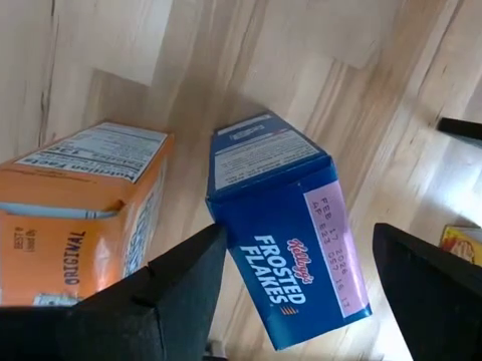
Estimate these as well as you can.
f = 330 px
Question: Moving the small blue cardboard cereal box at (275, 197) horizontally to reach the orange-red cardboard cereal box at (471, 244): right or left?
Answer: right

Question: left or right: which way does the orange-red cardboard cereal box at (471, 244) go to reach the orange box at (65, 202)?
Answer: left

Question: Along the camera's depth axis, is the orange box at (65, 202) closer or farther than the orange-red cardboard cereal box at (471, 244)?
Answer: closer

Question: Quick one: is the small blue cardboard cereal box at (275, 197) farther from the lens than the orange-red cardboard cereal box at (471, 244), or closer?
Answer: closer

